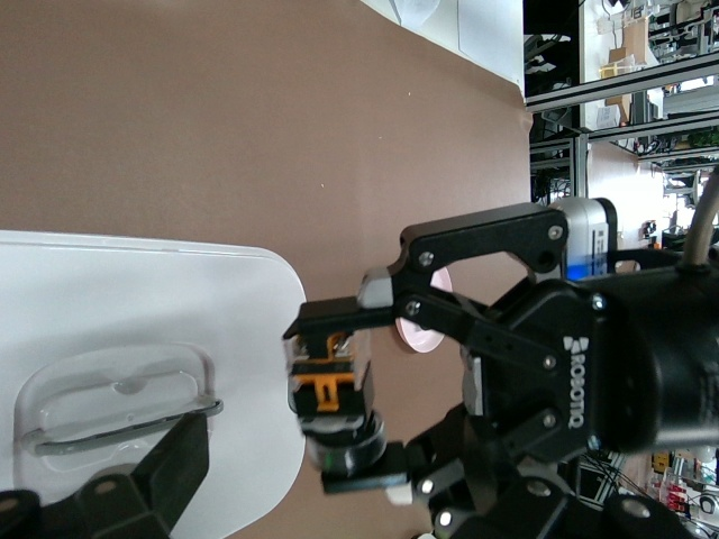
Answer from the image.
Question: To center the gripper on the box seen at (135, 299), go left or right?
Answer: left

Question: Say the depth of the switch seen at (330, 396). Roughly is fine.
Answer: about 0.18 m

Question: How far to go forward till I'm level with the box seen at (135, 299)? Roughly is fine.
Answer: about 0.13 m

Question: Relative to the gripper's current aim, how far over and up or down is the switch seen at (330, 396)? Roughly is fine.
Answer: left: 0.00 m, then up: 0.01 m

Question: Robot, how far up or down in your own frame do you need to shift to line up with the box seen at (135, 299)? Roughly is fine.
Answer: up: 0.03 m

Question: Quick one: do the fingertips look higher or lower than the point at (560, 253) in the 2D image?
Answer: lower

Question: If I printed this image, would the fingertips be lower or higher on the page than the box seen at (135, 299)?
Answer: lower

